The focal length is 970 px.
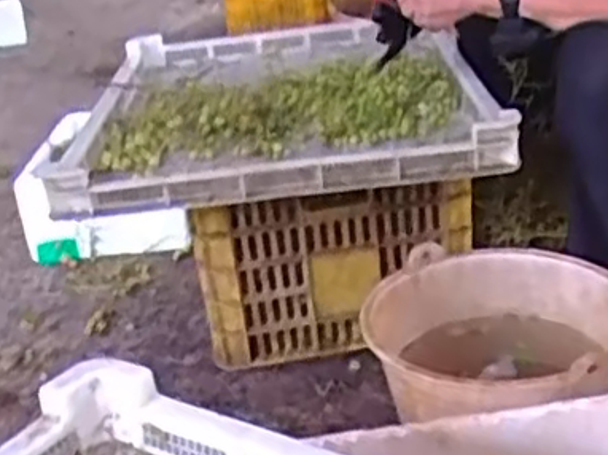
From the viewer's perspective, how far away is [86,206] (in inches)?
43.30

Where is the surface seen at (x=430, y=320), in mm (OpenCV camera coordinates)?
(157, 116, 1196)

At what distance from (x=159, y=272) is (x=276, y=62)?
1.335 feet

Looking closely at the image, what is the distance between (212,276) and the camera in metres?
1.280

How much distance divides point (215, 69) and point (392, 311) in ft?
1.956

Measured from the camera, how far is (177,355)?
135.1 cm

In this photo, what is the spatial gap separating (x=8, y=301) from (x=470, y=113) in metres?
0.828

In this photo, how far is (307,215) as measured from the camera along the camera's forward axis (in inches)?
49.27

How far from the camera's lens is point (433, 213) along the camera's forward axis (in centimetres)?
126.4

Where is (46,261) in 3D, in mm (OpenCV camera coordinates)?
(-451, 60, 1699)

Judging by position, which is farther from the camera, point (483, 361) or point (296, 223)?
point (296, 223)

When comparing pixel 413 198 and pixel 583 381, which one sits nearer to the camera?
pixel 583 381

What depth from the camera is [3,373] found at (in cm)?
137.7

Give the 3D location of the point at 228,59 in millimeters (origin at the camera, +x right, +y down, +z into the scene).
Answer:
(-127, -281, 1628)

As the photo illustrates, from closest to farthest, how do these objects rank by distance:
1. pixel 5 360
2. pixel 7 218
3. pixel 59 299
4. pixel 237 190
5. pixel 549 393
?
pixel 549 393 → pixel 237 190 → pixel 5 360 → pixel 59 299 → pixel 7 218

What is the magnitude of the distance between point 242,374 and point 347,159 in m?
0.376

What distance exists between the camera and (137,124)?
1366 millimetres

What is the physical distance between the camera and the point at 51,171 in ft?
3.692

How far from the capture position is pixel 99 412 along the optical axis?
72.1cm

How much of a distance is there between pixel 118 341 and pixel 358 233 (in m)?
0.410

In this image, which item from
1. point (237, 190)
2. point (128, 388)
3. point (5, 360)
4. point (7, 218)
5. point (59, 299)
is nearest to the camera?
point (128, 388)

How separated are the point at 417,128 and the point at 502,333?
0.288m
